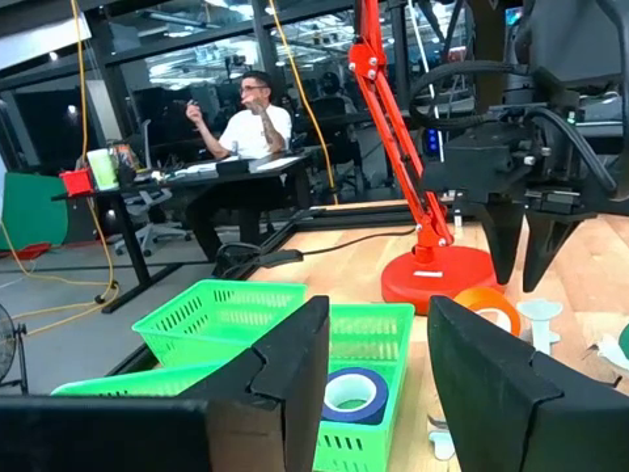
By how much, and which way, is the orange tape roll near <481, 299> off to the side of the gripper? [centimeters] No need to be exact. Tell me briefly. -> That's 12 centimeters right.
How far in the gripper's pointing direction does the blue tape roll near <355, 382> lie beyond the fingertips? [centimeters] No need to be exact. Tell me briefly. -> The blue tape roll near <355, 382>: 20 centimeters.
How far to go forward till I'm level with the orange tape roll near <481, 299>? [centimeters] No need to be exact. Tell me briefly. -> 24 centimeters or so.
